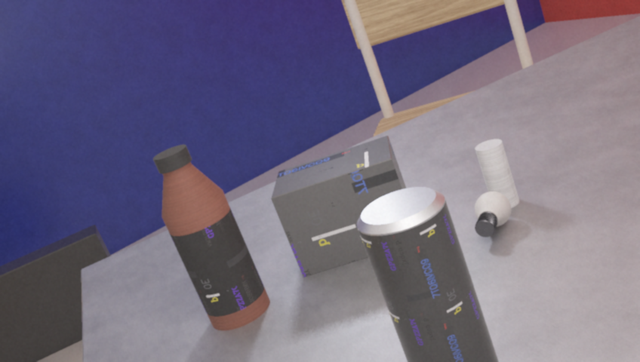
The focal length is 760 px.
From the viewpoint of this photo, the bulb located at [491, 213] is 64.6 centimeters away.
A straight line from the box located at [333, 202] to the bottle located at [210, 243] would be 12.0 centimeters long.
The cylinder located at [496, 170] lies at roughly 68.1 centimeters from the camera.
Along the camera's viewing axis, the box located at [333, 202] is 68.6 centimeters out.
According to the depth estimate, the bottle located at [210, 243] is 64.0 centimeters from the camera.
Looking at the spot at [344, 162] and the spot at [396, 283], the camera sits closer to the spot at [396, 283].
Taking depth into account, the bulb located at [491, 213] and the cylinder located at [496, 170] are 5.3 centimeters apart.
